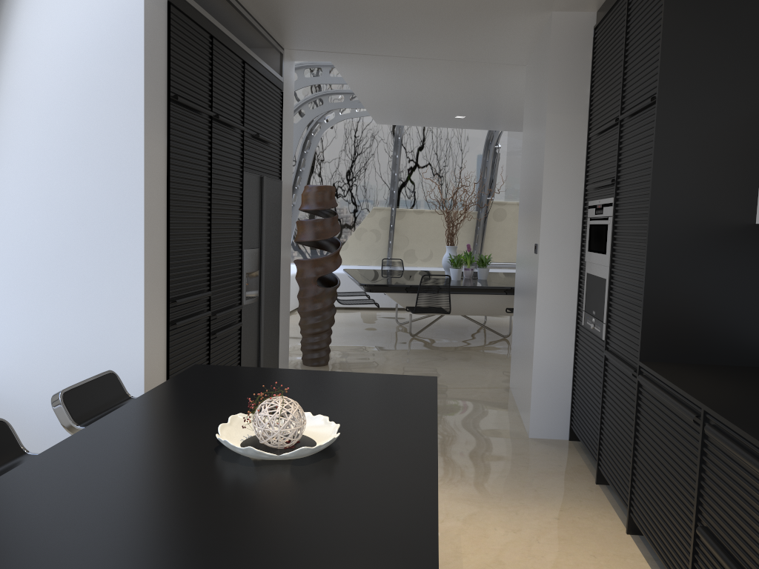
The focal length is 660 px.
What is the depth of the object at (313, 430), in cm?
179.3
